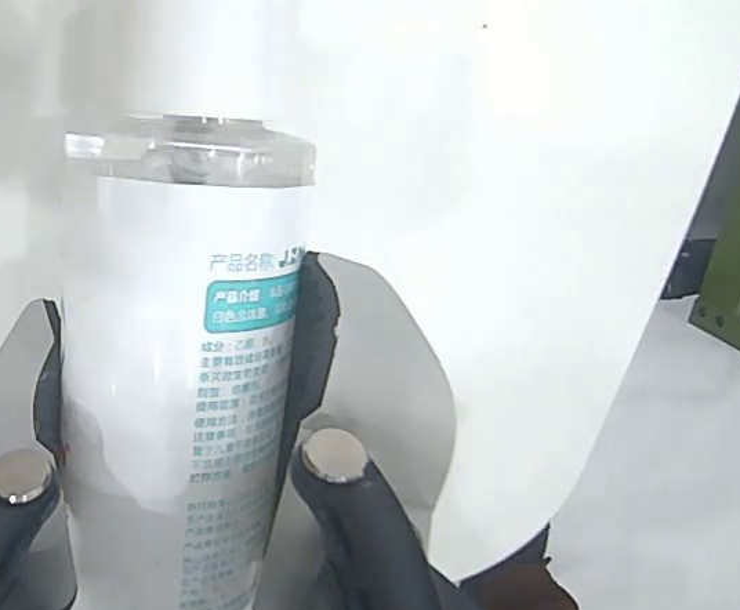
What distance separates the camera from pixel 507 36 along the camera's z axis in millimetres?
156

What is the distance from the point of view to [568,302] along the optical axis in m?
0.17

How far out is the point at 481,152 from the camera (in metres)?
0.16

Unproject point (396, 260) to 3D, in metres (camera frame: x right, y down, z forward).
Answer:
(0.005, -0.010, 0.162)

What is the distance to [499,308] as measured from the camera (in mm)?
169

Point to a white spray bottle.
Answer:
(188, 264)

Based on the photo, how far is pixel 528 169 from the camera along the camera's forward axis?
16.2 centimetres

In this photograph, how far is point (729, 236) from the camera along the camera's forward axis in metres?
0.79

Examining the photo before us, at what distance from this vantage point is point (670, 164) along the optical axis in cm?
17.0

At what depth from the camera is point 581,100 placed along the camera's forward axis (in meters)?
0.16

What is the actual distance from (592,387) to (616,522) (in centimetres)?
94.0

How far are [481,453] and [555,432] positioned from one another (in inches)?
0.78

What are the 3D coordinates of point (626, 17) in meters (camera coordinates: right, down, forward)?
(0.054, -0.062, 0.159)
